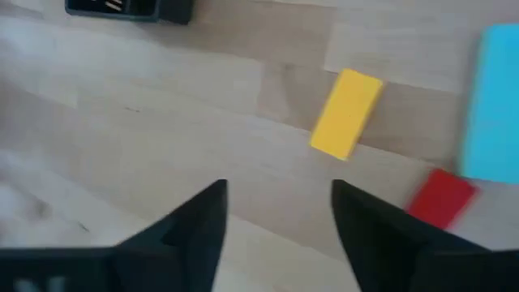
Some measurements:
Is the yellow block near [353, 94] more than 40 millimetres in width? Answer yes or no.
no

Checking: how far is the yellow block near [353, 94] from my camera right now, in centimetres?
17.8 centimetres

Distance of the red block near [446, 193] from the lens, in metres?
0.161 metres

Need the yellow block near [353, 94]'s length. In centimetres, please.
5.8 centimetres

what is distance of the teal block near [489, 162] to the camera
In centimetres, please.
15.1 centimetres

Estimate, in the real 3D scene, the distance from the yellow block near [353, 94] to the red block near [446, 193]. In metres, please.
0.084 metres

